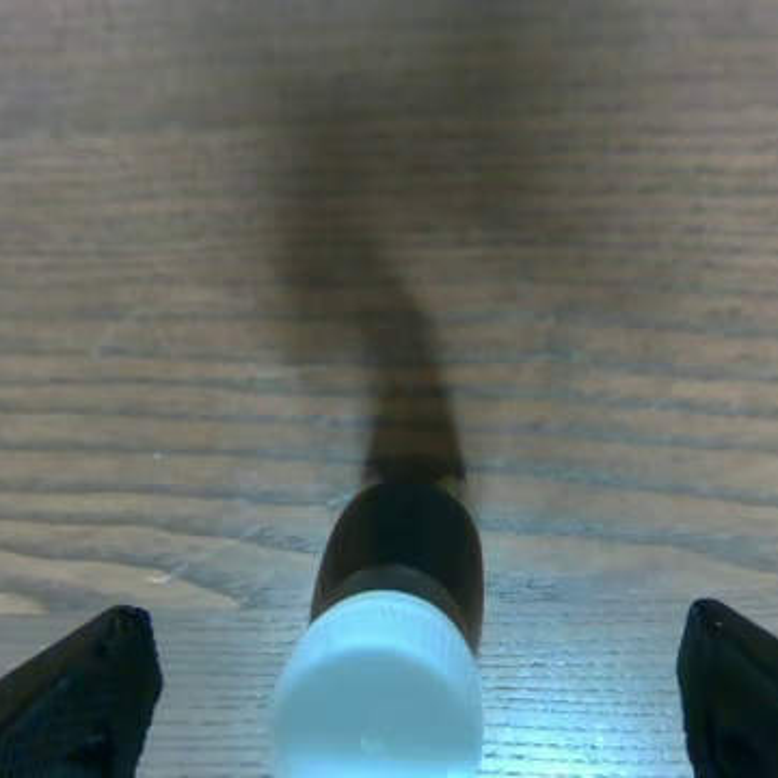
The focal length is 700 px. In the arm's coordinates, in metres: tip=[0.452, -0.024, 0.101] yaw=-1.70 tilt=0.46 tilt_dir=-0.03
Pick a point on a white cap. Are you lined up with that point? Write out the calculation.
White cap: at (379, 692)
Spot straight below the gripper: (394, 638)
Gap right in the picture ≈ -0.001 m
Gap up in the picture ≈ -0.006 m
Picture right, in the arm's axes = (cos(yaw), sin(yaw)) = (cos(-1.70), sin(-1.70)) = (-0.129, -0.992)
Picture up, in the arm's axes = (-sin(yaw), cos(yaw)) = (0.992, -0.129)
Move = gap right · picture right + gap up · picture up = -0.001 · (-0.129, -0.992) + (-0.006) · (0.992, -0.129) = (-0.006, 0.002) m
Goal = tip + move = (0.452, -0.024) + (-0.006, 0.002) = (0.446, -0.022) m
Length of the move = √((-0.006)² + 0.002²) = 0.006 m
Lined up (within 0.02 m)? 0.006 < 0.02, so yes
